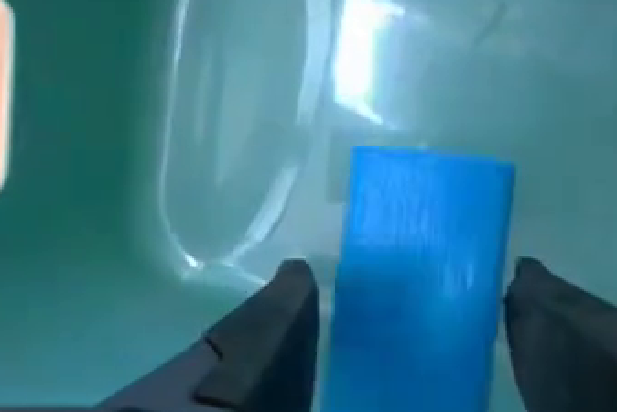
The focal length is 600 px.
[request] how far to strafe and how far to raise or lower to aim at the blue block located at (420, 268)
[cm]
[reply] 0 cm right, then 1 cm up.
